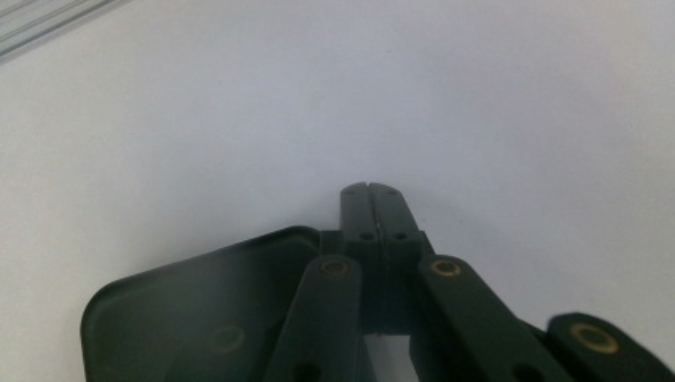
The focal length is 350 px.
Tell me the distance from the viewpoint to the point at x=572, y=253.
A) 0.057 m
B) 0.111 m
B) 0.111 m
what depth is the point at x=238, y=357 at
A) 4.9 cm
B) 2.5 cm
A) 4.9 cm
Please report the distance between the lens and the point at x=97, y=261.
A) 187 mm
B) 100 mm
B) 100 mm
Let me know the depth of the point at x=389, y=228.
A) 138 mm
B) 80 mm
B) 80 mm
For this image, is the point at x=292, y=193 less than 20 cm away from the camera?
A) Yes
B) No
A) Yes
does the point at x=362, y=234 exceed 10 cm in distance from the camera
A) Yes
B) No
B) No
